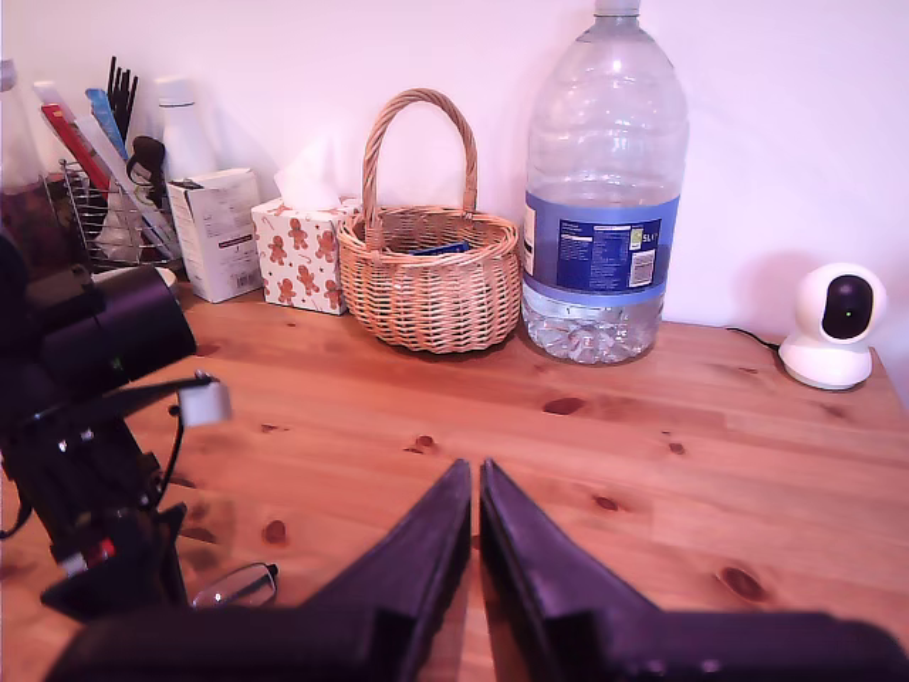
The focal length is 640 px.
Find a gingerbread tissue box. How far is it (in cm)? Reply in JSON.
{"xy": [293, 252], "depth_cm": 77.9}
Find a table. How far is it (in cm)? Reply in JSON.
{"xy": [639, 469], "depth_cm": 53.4}
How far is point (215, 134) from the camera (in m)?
0.848
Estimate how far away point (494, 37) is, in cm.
68.2
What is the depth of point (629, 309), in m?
0.650
